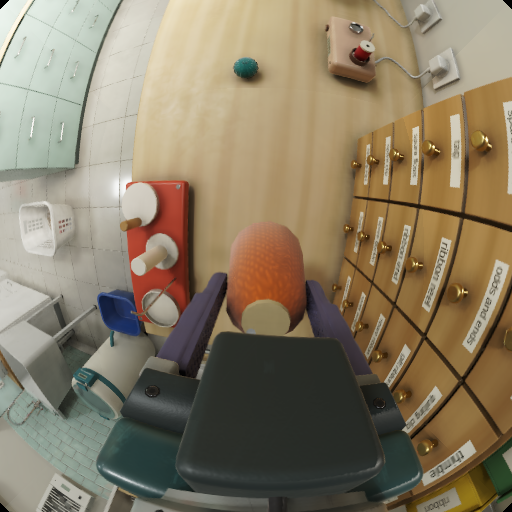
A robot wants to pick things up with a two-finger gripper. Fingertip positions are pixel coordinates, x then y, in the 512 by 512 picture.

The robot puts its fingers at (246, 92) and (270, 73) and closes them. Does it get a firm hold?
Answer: No

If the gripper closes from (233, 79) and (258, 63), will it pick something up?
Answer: Yes

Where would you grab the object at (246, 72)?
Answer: [[229, 74], [263, 69]]

